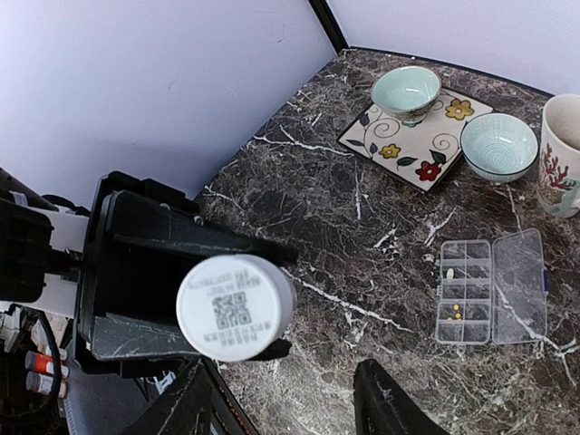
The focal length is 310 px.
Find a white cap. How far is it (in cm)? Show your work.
Position in the image: (236, 299)
Opposite edges: (195, 266), (270, 342)
Span in the image = sqrt((270 - 195)^2 + (342 - 266)^2) = 107 px
Actual span ≈ 2.5 cm
Depth = focal length * actual span / span in the image = 310 * 2.5 / 107 = 7.2 cm
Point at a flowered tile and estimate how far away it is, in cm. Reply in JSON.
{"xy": [420, 153], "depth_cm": 44.5}
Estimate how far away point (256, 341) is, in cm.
6.8
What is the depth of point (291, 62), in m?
0.731
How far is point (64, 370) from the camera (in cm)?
62.8
